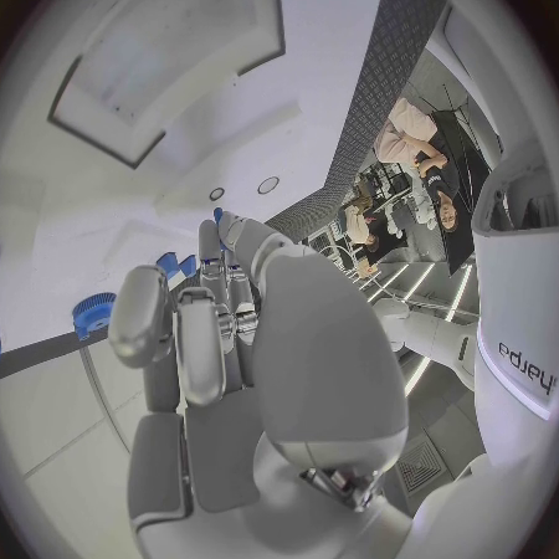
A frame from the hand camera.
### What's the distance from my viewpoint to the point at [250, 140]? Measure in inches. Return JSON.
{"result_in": 3.6}

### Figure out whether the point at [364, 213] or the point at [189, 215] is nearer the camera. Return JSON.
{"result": "point at [189, 215]"}

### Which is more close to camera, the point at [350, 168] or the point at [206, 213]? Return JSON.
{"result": "point at [206, 213]"}

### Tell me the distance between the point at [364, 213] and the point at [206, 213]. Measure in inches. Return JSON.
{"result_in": 94.4}

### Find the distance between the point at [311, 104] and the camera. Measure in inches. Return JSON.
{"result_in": 3.5}

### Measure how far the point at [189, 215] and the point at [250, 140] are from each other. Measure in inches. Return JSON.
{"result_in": 2.7}

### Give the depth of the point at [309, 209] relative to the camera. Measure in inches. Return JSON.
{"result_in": 12.6}

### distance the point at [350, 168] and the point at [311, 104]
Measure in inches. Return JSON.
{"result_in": 6.6}

